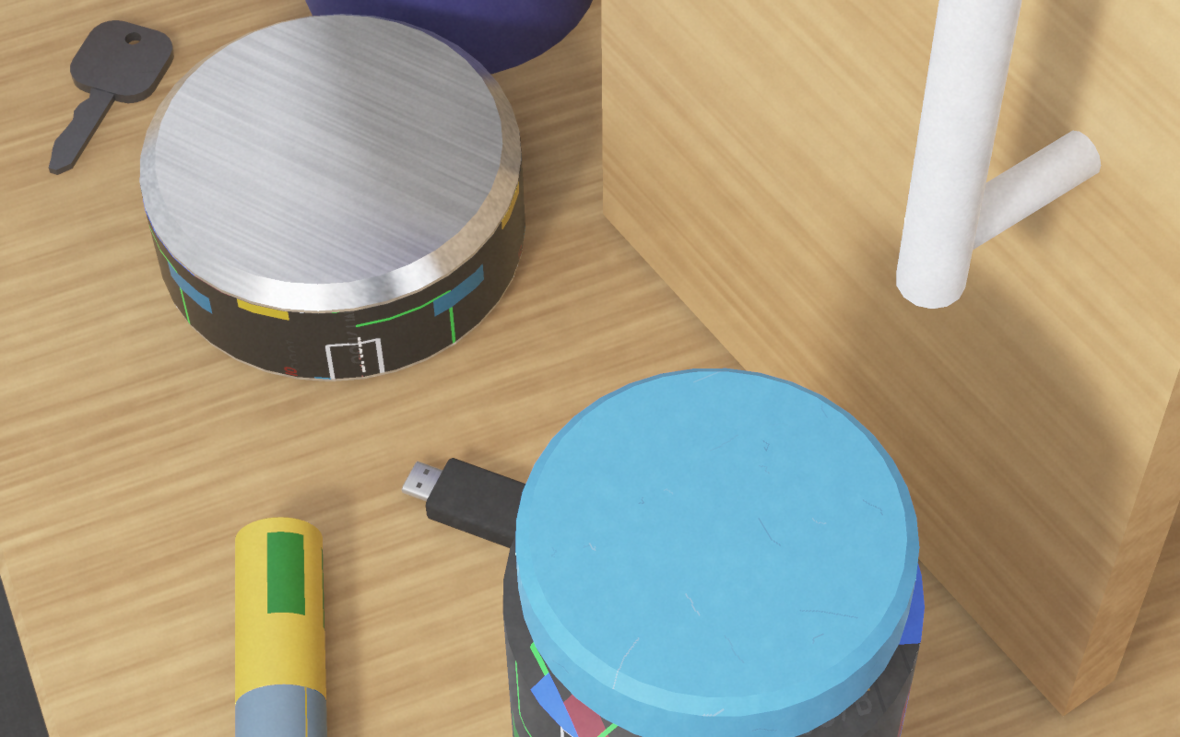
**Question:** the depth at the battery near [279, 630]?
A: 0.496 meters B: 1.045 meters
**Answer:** A

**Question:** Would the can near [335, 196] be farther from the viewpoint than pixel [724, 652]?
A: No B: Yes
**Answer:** B

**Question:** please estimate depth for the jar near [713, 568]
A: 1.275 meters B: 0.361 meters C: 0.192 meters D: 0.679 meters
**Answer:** B

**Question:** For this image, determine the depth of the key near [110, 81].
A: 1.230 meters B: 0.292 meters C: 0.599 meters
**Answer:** C

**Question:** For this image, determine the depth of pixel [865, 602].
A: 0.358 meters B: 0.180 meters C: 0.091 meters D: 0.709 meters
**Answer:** A

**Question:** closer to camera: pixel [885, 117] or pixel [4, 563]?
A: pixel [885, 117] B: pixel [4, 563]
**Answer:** A

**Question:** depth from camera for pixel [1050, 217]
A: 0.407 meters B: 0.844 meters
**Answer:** A

